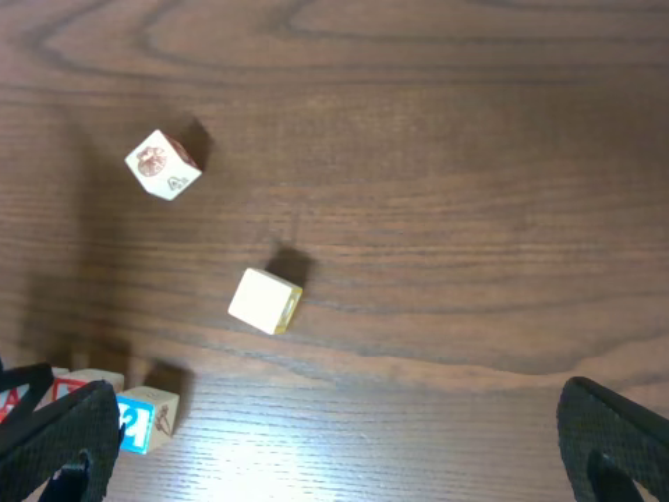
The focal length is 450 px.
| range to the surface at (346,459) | 0.275 meters |
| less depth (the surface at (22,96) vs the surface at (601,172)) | the surface at (601,172) |
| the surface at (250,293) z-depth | 0.265 meters |
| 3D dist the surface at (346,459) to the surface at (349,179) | 0.174 meters |
